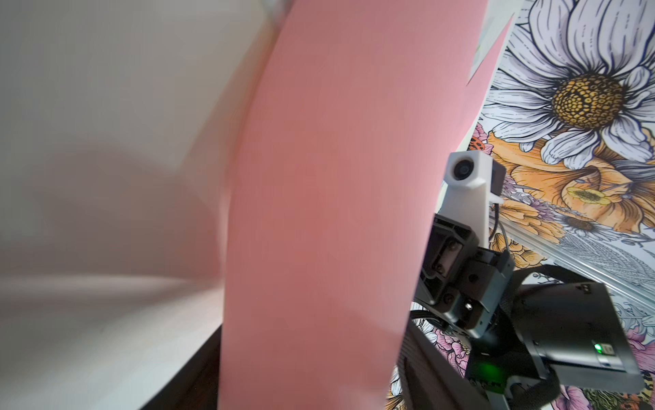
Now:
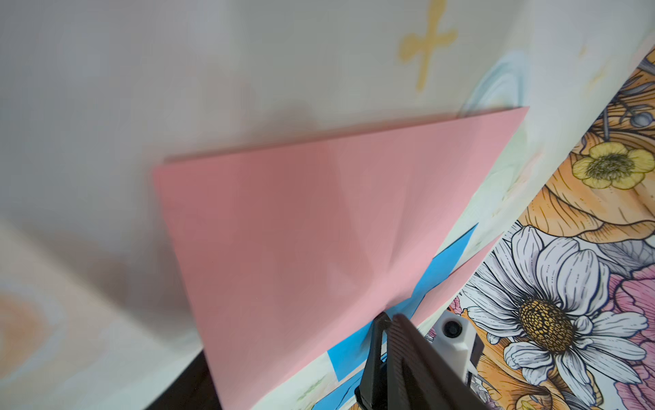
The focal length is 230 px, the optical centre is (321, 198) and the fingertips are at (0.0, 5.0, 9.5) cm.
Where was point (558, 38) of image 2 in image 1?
out of view
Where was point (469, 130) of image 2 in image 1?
out of view
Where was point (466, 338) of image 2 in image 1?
[480, 171]
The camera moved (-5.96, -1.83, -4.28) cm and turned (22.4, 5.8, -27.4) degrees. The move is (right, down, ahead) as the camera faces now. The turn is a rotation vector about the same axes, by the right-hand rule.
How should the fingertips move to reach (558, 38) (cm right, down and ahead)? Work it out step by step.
Same point in image 1: out of view, so can't triangulate
Estimated depth ≈ 9.9 cm
Right of the camera ≈ 10.3 cm
Down from the camera ≈ -6.5 cm
Offset = (right, down, depth) − fingertips = (10.3, -6.5, 9.9) − (0.0, 5.0, 9.5) = (10.3, -11.5, 0.4) cm
Between the fingers? no
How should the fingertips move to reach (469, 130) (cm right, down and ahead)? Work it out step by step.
Same point in image 1: out of view, so can't triangulate
Estimated depth ≈ 9.6 cm
Right of the camera ≈ 6.3 cm
Down from the camera ≈ -2.7 cm
Offset = (right, down, depth) − fingertips = (6.3, -2.7, 9.6) − (0.0, 5.0, 9.5) = (6.3, -7.7, 0.1) cm
Between the fingers? no
